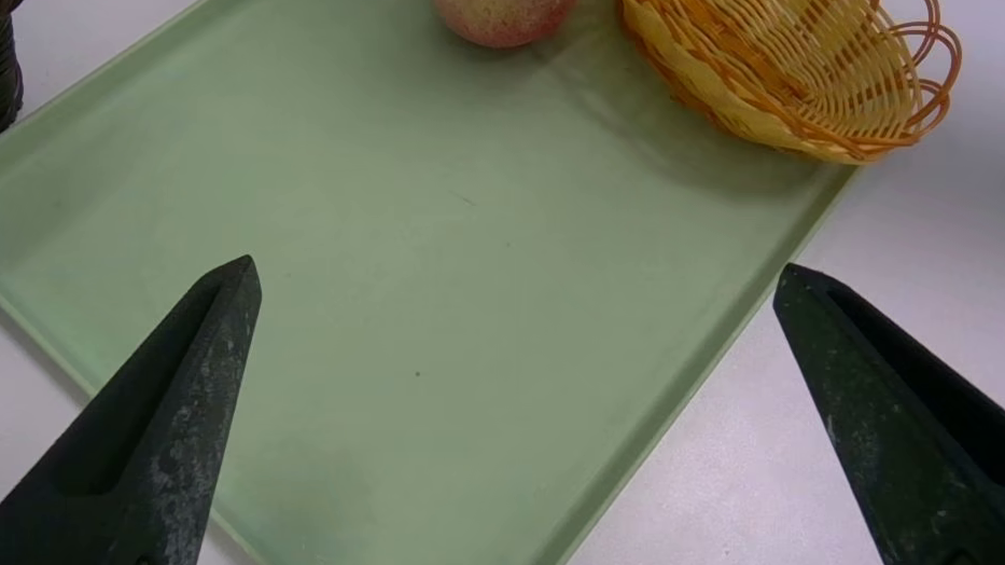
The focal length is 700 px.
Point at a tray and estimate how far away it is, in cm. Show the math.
Pixel: (518, 237)
Edges: (147, 38), (646, 453)
Size in the image = sqrt((646 - 147)**2 + (453 - 38)**2) = 649 px
True size ~ 27.2 cm
Distance = focal length * true size / size in the image = 700 * 27.2 / 649 = 29.3 cm
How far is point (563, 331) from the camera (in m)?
0.289
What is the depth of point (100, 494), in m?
0.073
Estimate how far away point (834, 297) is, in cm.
10.8
